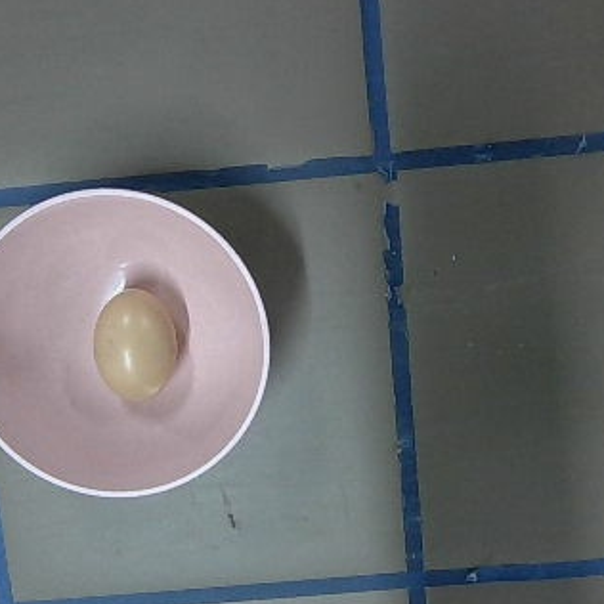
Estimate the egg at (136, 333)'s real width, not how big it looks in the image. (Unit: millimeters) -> Something like 42 millimeters.
